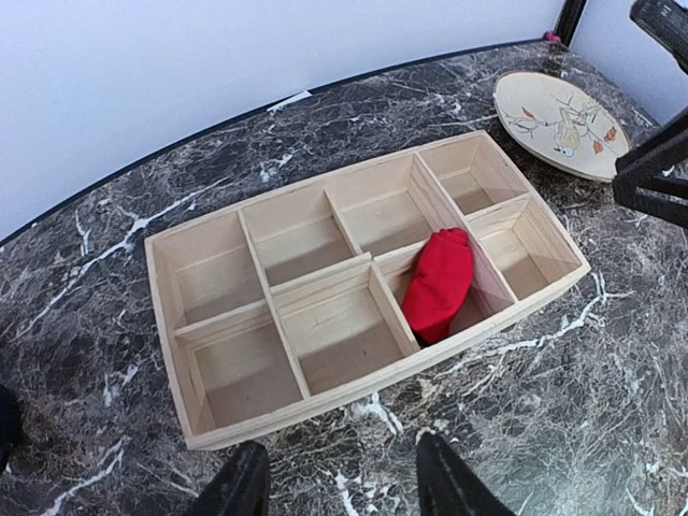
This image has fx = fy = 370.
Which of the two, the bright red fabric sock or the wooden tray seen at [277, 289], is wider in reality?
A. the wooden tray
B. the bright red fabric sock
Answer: A
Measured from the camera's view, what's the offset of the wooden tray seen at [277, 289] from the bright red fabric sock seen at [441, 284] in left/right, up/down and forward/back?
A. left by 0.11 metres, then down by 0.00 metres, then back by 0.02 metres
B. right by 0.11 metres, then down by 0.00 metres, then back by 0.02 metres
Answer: A
